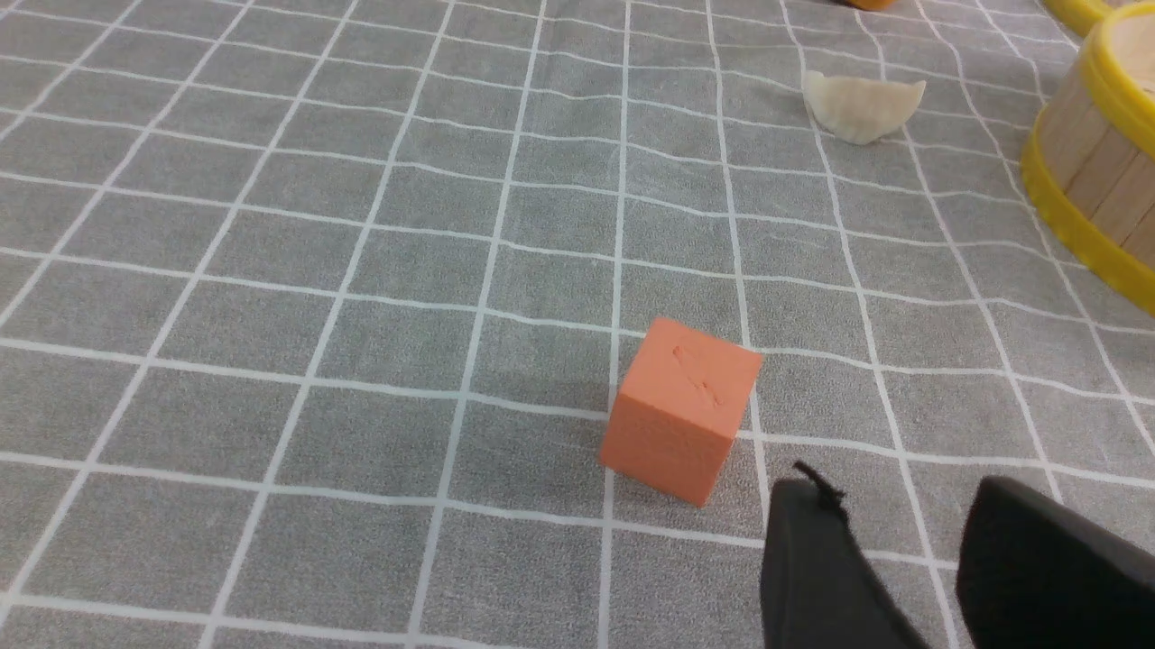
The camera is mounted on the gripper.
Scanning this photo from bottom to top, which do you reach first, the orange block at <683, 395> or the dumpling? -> The orange block
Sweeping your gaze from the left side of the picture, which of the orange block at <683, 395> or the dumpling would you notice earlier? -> The orange block
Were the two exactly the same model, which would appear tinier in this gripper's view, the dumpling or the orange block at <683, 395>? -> The dumpling
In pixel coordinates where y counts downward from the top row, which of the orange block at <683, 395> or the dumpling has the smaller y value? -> The dumpling
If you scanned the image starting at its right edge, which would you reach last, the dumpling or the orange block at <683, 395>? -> The orange block
